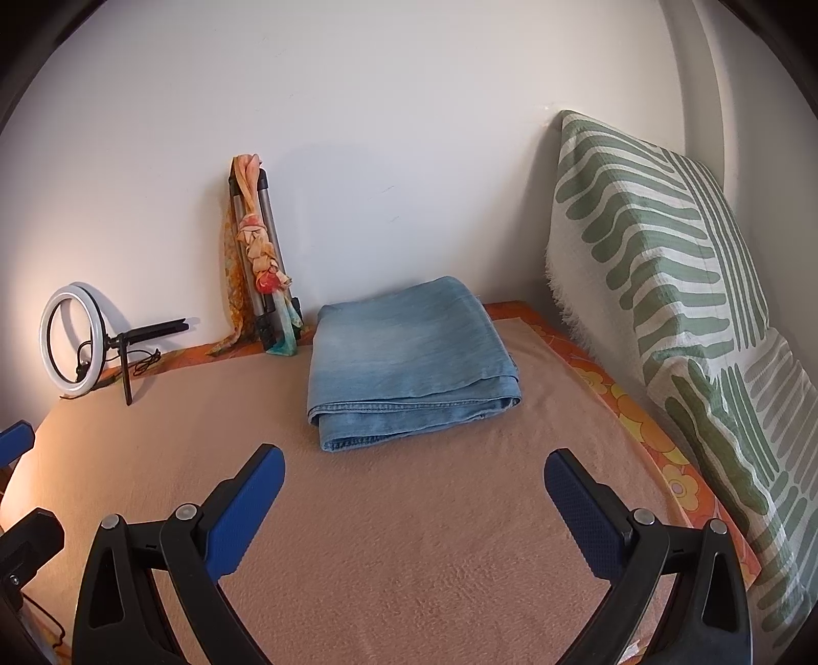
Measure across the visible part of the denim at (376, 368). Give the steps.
Actual size: about 23.6 cm
Edges: (309, 385), (500, 339)
Size in the image = sqrt((500 - 309)^2 + (385 - 339)^2) = 196 px
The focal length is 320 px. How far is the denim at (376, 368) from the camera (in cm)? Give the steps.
Depth = focal length * actual size / size in the image = 320 * 23.6 / 196 = 38.5 cm
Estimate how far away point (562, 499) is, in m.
0.092
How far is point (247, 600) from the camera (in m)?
0.171
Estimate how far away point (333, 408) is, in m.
0.323
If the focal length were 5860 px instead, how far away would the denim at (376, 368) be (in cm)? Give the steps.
Depth = focal length * actual size / size in the image = 5860 * 23.6 / 196 = 705.6 cm
